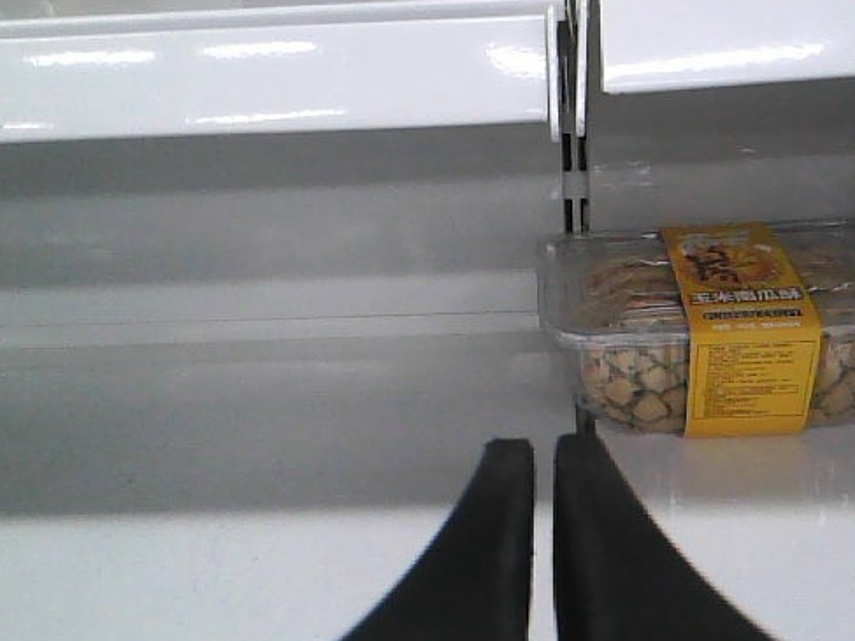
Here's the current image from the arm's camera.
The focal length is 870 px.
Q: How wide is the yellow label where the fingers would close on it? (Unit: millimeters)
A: 73 millimetres
